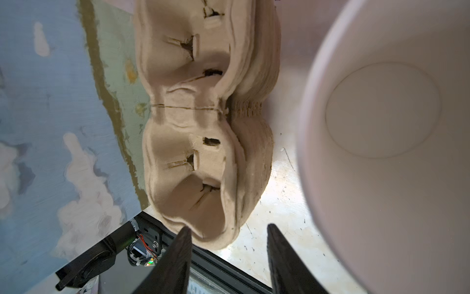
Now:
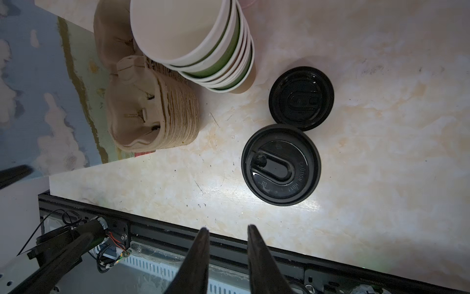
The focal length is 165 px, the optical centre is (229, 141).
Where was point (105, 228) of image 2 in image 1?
[136, 230]
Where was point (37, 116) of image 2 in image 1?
[54, 177]
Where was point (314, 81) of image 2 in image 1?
out of view
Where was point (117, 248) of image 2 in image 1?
[147, 250]
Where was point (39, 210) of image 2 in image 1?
hidden
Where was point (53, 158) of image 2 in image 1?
[80, 230]
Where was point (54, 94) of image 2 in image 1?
[78, 132]
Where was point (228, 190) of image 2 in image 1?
hidden
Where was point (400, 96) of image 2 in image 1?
out of view
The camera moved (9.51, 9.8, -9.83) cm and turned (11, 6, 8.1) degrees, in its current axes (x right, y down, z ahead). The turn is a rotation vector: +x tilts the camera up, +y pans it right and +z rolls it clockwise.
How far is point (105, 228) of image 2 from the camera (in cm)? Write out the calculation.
Same point in image 1: (136, 230)
Lens distortion: small, but non-square pixels can throw off triangulation
Depth by eye: about 43.7 cm
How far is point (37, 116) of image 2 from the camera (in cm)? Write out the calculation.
Same point in image 1: (54, 177)
Lens distortion: small
Without the rotation = (54, 177) rotated by (-11, -6, -8.1) degrees = (5, 252)
Parallax in y = 252 - 116 = 136 px
Pixels from centre = 252 - 141 = 111 px
Depth = (focal length * move down - pixels from centre * move ahead) / parallax = (165 * 9.8 - 111 * (-9.83)) / 136 = (1617 - (-1091.13)) / 136 = 2708.13 / 136 = 19.9 cm
